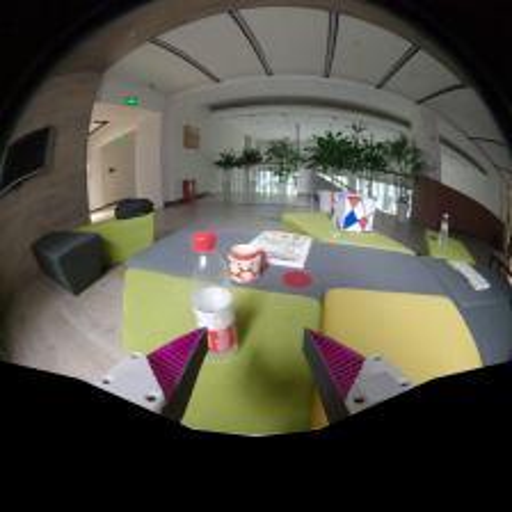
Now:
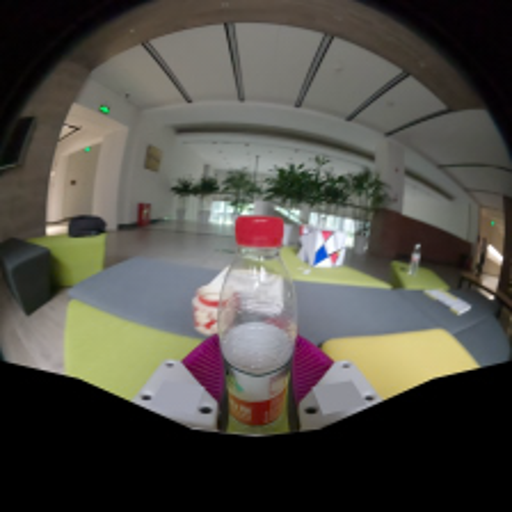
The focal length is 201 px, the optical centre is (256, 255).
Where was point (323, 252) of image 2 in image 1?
[352, 218]
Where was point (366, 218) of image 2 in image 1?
[407, 185]
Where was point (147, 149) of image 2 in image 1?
[184, 129]
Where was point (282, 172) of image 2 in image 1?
[321, 140]
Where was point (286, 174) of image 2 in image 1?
[325, 143]
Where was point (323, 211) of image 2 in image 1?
[365, 177]
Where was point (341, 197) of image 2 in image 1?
[381, 164]
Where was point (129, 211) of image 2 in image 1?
[174, 189]
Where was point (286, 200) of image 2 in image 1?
[328, 167]
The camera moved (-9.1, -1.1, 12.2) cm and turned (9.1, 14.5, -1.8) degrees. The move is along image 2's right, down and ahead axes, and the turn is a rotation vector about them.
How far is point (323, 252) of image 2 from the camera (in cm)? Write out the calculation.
In image 1: (352, 218)
Lens distortion: too large to triangulate
Depth ≈ 106.1 cm
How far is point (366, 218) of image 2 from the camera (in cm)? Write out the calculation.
In image 1: (407, 185)
Lens distortion: too large to triangulate
Depth ≈ 439.5 cm
